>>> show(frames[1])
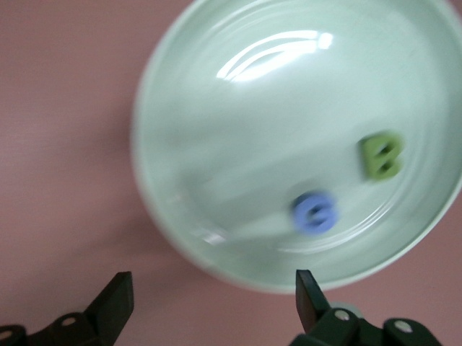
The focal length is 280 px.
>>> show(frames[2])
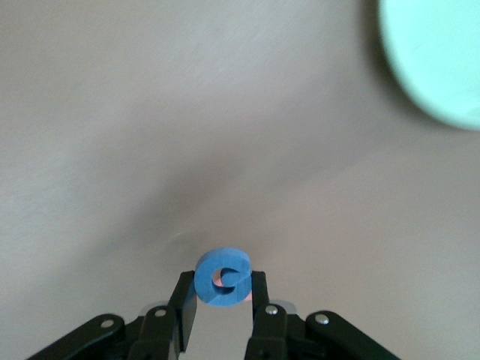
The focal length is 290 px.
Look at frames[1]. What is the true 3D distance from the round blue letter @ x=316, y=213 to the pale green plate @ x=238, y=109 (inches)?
3.5 inches

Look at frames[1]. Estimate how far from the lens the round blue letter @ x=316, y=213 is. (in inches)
7.6 inches

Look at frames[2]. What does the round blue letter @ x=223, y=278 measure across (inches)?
1.2 inches

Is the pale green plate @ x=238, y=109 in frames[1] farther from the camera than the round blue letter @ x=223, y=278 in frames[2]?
yes

